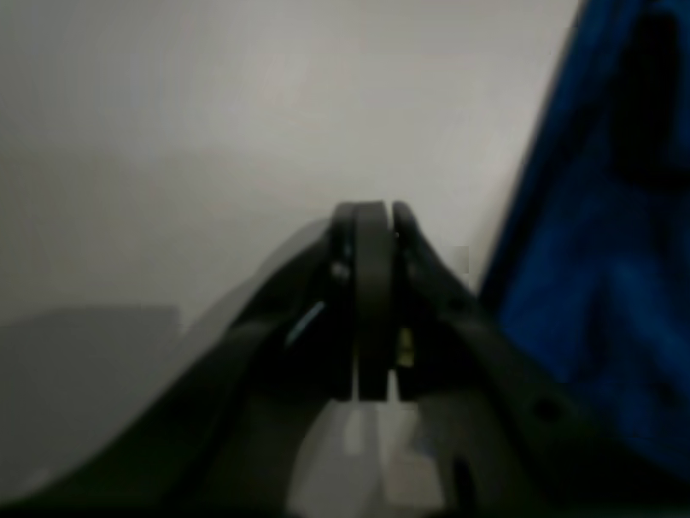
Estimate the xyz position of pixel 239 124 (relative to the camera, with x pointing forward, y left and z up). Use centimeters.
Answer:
(12.1, 2.7, 3.5)

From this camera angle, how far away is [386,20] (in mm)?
116

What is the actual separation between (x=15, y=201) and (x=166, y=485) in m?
0.109

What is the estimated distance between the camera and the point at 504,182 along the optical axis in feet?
0.377

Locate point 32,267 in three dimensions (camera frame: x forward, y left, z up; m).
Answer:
(0.127, 0.083, -0.002)

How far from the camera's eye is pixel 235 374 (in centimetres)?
6.8

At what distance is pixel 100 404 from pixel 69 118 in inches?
2.98

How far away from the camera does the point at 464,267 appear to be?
0.382 feet

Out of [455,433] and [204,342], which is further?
[204,342]

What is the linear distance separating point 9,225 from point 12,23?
53mm

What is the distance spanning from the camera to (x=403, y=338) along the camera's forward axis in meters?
0.098

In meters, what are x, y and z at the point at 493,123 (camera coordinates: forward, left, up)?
(0.115, -0.037, 0.034)

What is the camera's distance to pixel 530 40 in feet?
0.372

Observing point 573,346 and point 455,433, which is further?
point 573,346

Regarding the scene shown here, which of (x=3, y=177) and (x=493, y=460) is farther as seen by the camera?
(x=3, y=177)

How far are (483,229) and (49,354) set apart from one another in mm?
119

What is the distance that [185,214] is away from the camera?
123mm

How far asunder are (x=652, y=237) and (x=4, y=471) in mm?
181

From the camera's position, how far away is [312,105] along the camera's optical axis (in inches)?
4.68

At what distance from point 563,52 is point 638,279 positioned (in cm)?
6.0

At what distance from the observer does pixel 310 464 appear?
4.78 inches
